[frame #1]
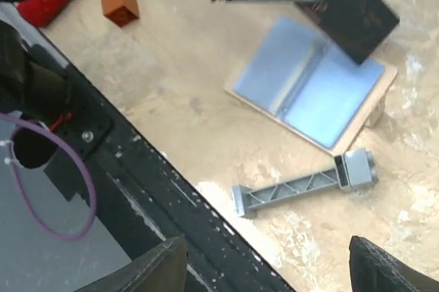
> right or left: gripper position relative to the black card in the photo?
left
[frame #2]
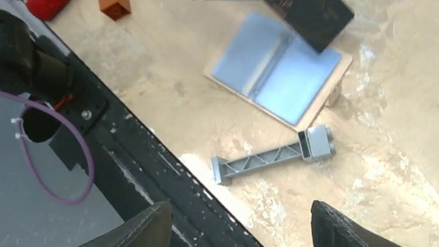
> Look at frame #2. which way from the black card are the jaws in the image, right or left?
left
